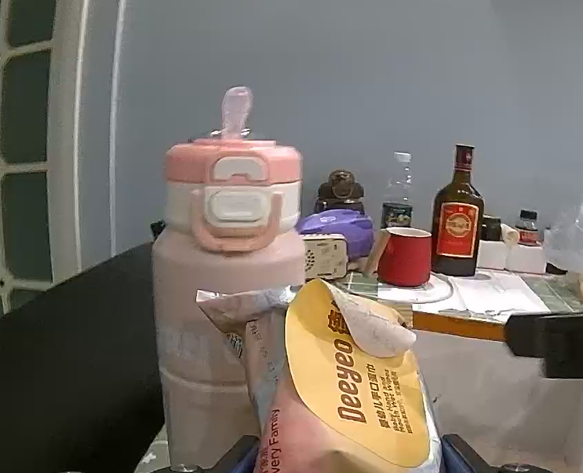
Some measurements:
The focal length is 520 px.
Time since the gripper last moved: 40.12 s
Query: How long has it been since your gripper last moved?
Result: It has been 40.12 seconds since my gripper last moved.
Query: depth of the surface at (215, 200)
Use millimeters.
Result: 215 mm
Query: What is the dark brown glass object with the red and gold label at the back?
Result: It is a bottle with a dark cap.
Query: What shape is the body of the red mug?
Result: The red mug is roughly cylindrical.
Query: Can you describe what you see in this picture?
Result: A yellow and pink Deeyeo wipes packet is in front of me, with a large pink flask behind it and a cluttered surface holding bottles, a red mug and other items against a grey-blue wall.
